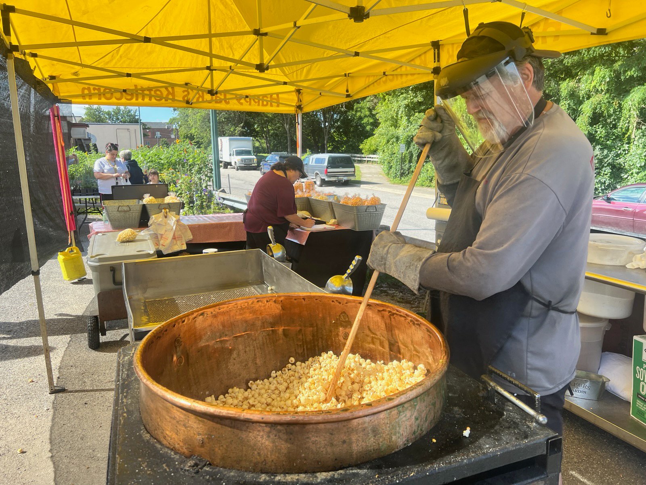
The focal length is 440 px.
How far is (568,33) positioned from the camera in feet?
11.9

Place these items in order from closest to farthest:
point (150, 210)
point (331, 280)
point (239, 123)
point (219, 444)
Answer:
point (219, 444) → point (331, 280) → point (150, 210) → point (239, 123)

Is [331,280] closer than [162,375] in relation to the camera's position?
No

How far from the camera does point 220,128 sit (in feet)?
100

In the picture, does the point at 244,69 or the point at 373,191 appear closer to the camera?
the point at 244,69

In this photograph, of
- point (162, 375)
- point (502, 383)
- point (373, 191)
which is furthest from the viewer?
point (373, 191)

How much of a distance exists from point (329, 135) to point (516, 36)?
16801 millimetres

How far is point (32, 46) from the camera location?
3752 millimetres

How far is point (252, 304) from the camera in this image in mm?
1505

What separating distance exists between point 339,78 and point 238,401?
18.2 feet

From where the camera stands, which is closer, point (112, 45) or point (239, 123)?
point (112, 45)

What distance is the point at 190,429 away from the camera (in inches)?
35.2

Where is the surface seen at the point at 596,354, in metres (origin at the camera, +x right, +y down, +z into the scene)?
(1.85, 0.75, 2.98)

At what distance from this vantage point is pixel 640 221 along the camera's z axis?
4.66 metres

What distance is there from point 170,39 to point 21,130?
5.14ft

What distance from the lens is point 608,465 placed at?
2586mm

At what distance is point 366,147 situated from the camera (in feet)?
50.4

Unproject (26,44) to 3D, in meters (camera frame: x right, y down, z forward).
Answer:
(-3.06, -2.04, 4.55)

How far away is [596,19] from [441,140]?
2.73m

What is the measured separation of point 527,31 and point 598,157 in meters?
5.06

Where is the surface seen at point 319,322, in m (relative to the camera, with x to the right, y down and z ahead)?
(-0.01, 0.28, 1.55)

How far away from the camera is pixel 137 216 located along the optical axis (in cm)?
498

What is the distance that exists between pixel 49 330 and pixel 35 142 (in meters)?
1.95
